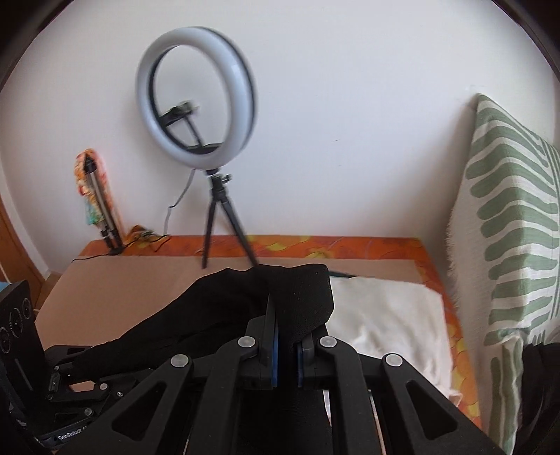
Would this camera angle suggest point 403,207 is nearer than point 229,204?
No

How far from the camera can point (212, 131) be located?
15.03 inches

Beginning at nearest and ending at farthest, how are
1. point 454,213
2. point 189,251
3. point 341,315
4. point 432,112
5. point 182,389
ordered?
point 182,389 < point 341,315 < point 432,112 < point 454,213 < point 189,251

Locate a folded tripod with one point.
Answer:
(97, 202)

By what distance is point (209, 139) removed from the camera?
393mm

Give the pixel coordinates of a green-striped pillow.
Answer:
(511, 224)

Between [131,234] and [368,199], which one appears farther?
[131,234]

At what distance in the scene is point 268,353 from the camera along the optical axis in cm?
7.2

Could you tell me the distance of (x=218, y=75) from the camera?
30.4 centimetres

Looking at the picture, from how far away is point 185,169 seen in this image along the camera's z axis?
44.8 centimetres

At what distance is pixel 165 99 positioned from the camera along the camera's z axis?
0.329 meters

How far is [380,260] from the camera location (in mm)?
452

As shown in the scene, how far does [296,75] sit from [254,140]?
158 millimetres

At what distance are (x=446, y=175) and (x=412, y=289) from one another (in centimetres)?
30.6

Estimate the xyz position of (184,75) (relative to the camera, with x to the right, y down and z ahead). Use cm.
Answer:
(-19.3, -32.5, 29.8)

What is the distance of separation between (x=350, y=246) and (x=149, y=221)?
22.11 inches

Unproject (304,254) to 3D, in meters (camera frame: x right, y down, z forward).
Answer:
(0.049, 0.031, 0.484)

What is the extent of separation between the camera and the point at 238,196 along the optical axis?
0.486m

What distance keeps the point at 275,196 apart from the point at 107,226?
53.3 cm
